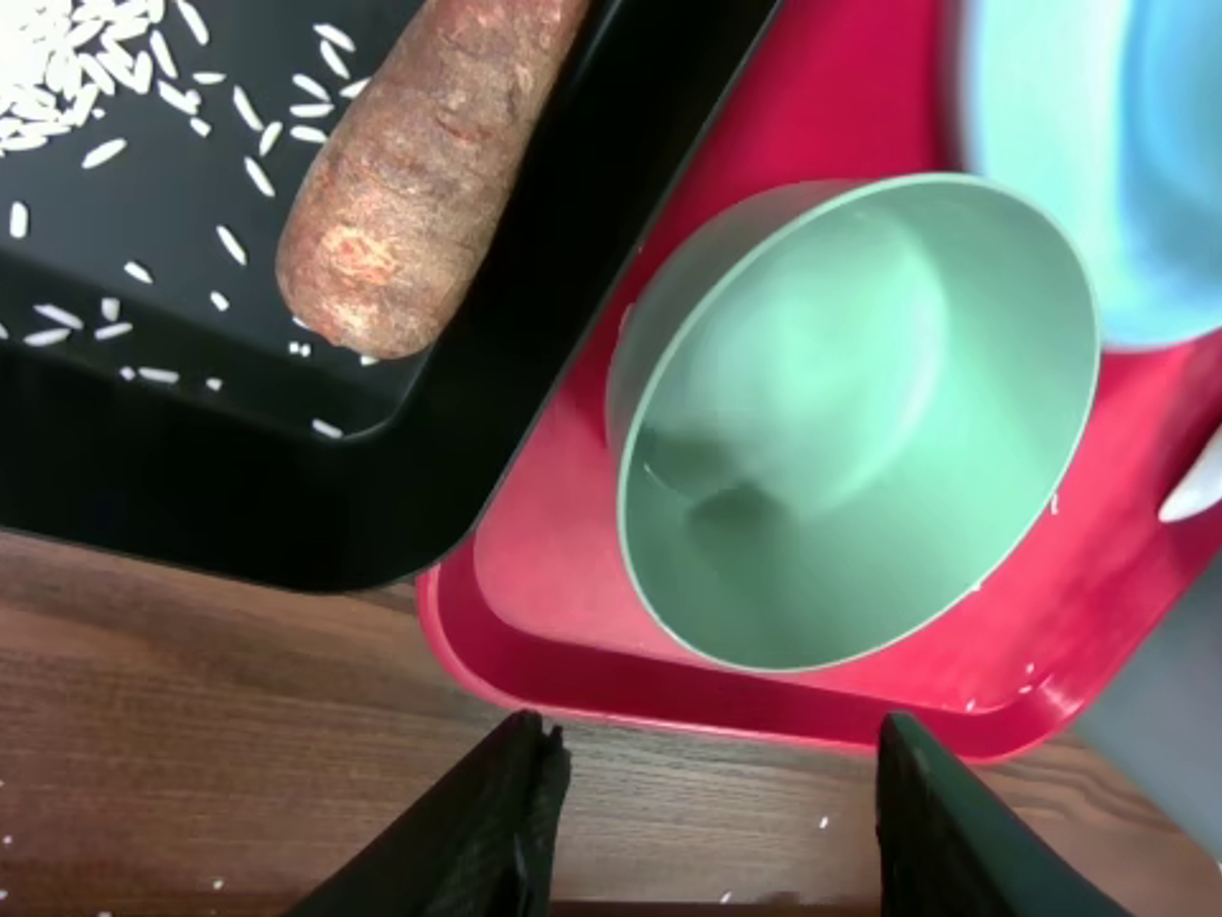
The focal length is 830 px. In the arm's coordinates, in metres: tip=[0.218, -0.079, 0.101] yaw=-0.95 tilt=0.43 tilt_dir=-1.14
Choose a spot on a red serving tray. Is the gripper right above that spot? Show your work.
Red serving tray: pixel (546, 635)
Where the gripper would land: (507, 374)
Error right in the image: about 0.002 m
Error up in the image: about -0.080 m
Image right, in the arm's axes = (cos(yaw), sin(yaw)) = (cos(-0.95), sin(-0.95)) = (0.582, -0.813)
Image up, in the arm's axes = (-sin(yaw), cos(yaw)) = (0.813, 0.582)
Move = error right * image right + error up * image up = 0.002 * (0.582, -0.813) + (-0.080) * (0.813, 0.582) = (-0.064, -0.048) m
New position = tip + move = (0.218, -0.079) + (-0.064, -0.048) = (0.154, -0.127) m
Distance to move = sqrt((-0.064)^2 + (-0.048)^2) = 0.080 m
Lined up (within 0.02 m)? 0.080 >= 0.02, so no
